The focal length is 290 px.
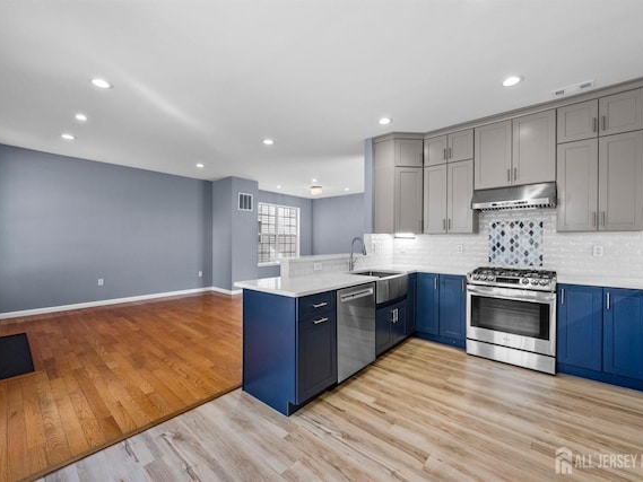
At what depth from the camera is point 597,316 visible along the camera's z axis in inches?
107

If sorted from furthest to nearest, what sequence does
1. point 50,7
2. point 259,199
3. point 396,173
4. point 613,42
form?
point 259,199 → point 396,173 → point 613,42 → point 50,7

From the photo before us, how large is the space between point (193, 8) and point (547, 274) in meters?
3.78

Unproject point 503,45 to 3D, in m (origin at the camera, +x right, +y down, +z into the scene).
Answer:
(1.31, -1.41, 2.17)

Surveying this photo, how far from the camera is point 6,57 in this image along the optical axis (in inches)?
88.6

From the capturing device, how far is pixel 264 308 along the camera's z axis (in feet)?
7.58

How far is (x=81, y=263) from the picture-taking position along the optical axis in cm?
510

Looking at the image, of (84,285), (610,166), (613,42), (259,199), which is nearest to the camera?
(613,42)

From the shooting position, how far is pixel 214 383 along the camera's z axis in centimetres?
261

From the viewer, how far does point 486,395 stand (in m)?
2.46

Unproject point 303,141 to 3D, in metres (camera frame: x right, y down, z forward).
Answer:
(-0.27, -1.45, 4.29)

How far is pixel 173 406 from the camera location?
2.23 meters

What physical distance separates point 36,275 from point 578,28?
7152 mm

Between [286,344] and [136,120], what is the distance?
3.21m

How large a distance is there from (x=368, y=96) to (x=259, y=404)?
2.96m

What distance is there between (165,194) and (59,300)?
2667 millimetres

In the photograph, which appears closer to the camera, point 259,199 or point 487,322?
point 487,322

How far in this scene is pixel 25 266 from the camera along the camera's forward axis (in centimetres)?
453

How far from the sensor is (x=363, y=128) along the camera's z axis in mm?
3749

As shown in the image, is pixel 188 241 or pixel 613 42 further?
pixel 188 241

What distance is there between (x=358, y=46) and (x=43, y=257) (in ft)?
18.8

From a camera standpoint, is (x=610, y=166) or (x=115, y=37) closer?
(x=115, y=37)

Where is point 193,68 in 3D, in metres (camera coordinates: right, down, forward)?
(-1.07, -1.44, 2.42)
